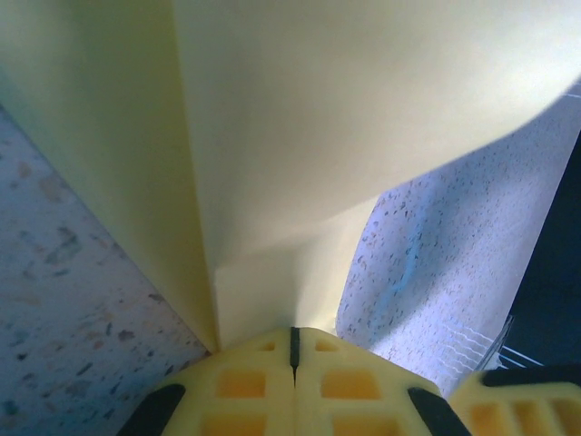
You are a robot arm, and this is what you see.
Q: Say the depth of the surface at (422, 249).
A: Maybe 154 mm.
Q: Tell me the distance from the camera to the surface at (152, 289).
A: About 60 mm.
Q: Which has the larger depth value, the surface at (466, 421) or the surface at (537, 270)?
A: My answer is the surface at (537, 270).
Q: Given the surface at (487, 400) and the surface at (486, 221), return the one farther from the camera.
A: The more distant is the surface at (486, 221).
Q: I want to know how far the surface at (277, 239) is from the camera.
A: That's 75 mm.
